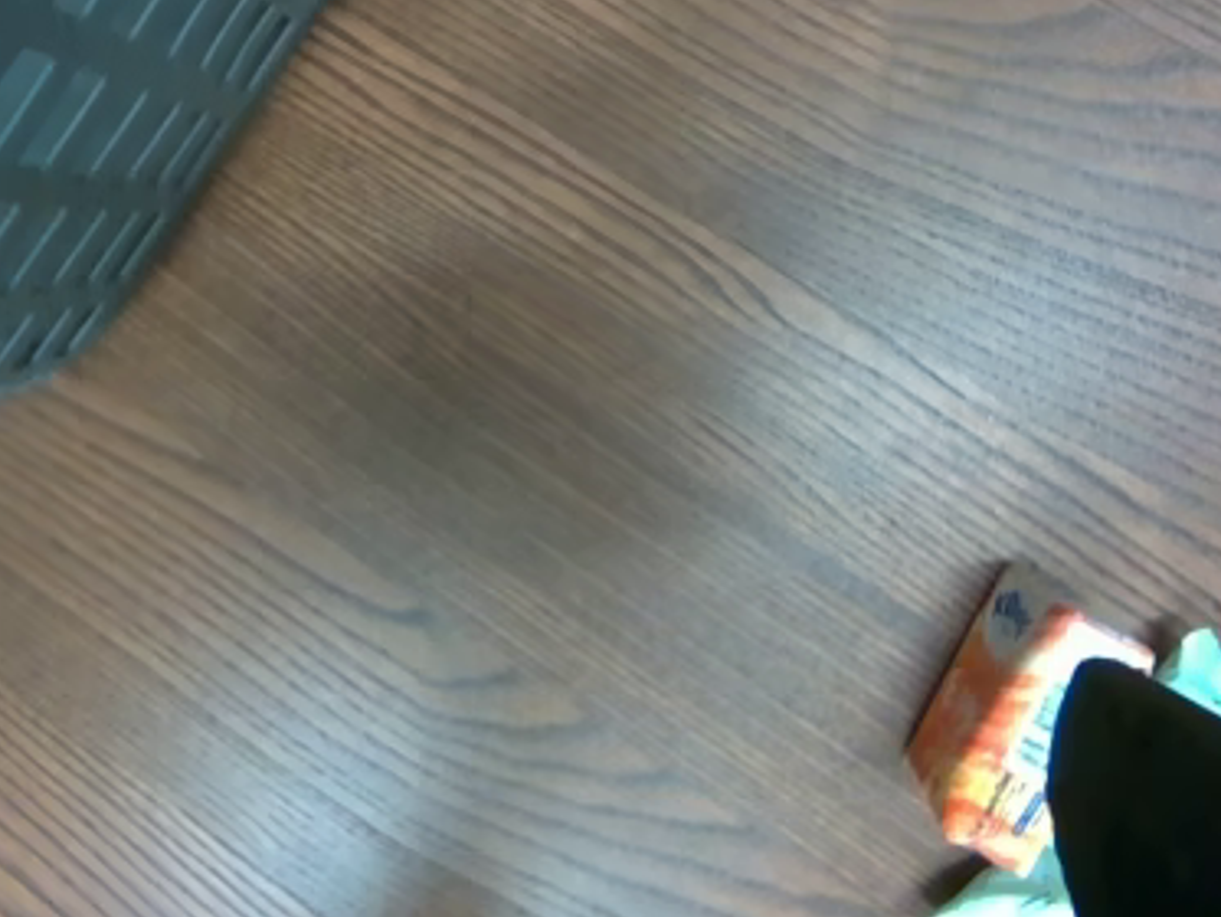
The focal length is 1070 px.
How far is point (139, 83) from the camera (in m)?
0.27
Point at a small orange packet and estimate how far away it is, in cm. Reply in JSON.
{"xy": [983, 735], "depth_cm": 29.7}
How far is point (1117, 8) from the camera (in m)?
0.33
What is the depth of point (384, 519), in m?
0.38
